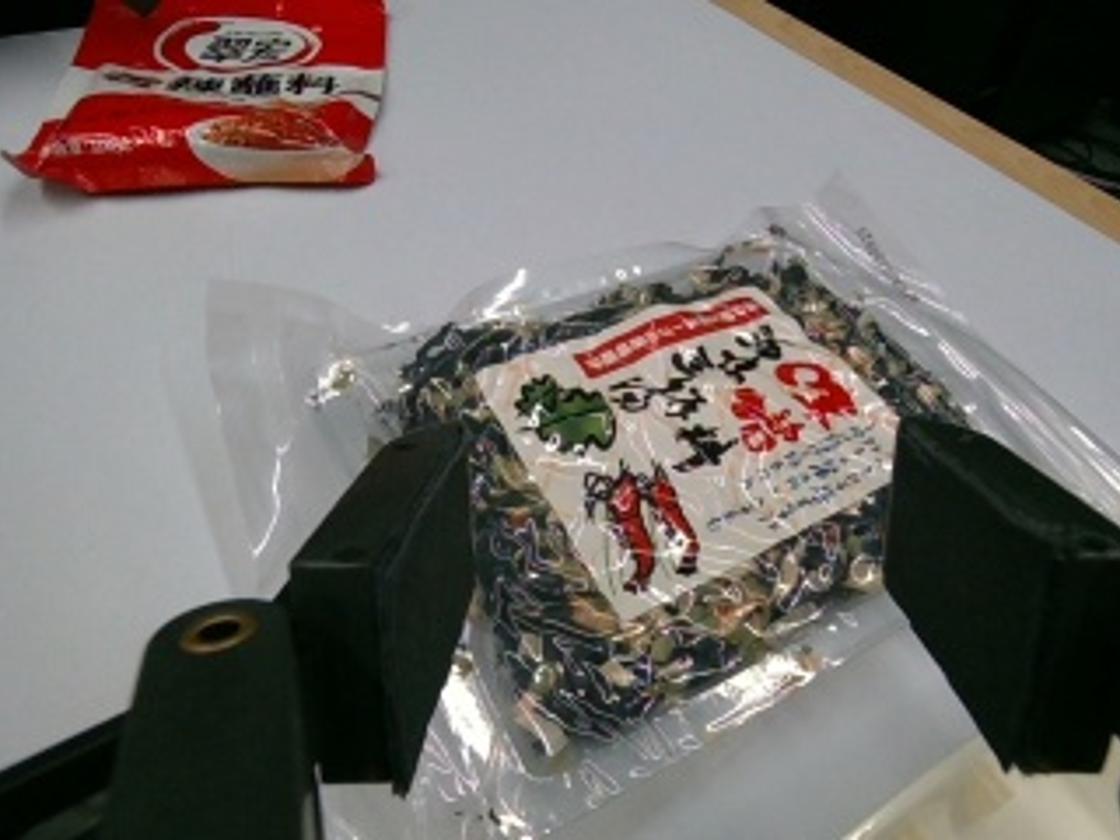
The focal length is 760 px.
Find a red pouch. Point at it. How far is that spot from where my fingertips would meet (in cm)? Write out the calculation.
Where the fingertips would meet: pixel (678, 464), depth ~ 11.2 cm
Red pouch: pixel (271, 64), depth ~ 41.1 cm
Forward = object depth - fingertip depth = 41.1 - 11.2 = 29.9 cm
Right of the fingertips ~ -19.7 cm
Down from the fingertips ~ -20.0 cm
Straight-line distance = sqrt(forward**2 + right**2 + down**2) = sqrt(29.9**2 + (-19.7)**2 + (-20.0)**2) = 41.0 cm
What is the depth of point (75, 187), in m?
0.324
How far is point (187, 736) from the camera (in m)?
0.053
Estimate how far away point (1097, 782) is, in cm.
19.2
